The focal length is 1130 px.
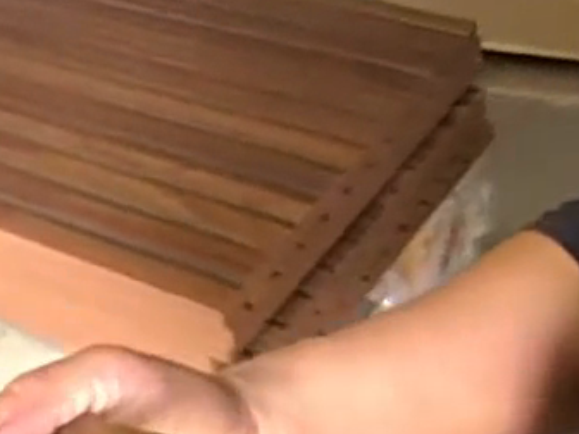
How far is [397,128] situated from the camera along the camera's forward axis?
813 millimetres

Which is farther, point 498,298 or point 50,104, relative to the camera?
point 50,104

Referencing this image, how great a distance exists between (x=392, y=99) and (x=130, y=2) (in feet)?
0.872

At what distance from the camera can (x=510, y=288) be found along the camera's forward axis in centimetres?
42.2

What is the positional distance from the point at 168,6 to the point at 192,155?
0.218 metres

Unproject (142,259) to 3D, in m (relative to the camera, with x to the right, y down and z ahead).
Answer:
(-0.092, 0.026, 0.696)

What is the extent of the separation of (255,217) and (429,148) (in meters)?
0.219

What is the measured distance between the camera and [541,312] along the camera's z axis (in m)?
0.417

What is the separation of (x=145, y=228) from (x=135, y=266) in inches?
1.65

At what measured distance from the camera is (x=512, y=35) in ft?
8.613

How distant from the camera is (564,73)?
260.7cm

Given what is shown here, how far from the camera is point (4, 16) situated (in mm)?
962

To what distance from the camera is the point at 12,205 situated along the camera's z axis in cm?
74.4

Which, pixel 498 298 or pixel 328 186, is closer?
pixel 498 298

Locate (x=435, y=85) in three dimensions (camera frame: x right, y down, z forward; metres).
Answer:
(0.105, -0.097, 0.862)

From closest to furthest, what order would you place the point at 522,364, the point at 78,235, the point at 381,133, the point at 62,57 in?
the point at 522,364
the point at 78,235
the point at 381,133
the point at 62,57

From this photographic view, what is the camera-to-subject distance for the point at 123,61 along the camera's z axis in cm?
89.0

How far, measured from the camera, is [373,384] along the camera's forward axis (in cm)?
39.0

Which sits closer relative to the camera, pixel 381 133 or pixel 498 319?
pixel 498 319

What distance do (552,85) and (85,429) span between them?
92.60 inches

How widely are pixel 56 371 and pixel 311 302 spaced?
446mm

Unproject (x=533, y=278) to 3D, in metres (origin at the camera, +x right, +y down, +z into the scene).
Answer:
(0.088, 0.023, 0.425)

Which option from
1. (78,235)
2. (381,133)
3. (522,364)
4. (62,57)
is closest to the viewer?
(522,364)
